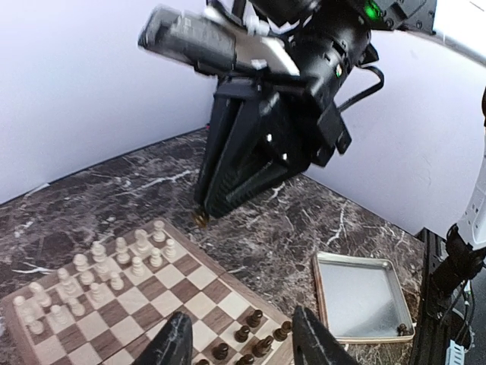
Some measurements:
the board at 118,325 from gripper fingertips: 23.3 centimeters
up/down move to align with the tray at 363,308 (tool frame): 23.9 centimeters down
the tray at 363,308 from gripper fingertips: 36.0 centimeters
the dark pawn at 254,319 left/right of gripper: Right
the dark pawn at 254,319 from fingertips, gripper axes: 1.7 centimeters to the right, 16.9 centimeters down and 12.5 centimeters forward
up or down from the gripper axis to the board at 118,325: Down
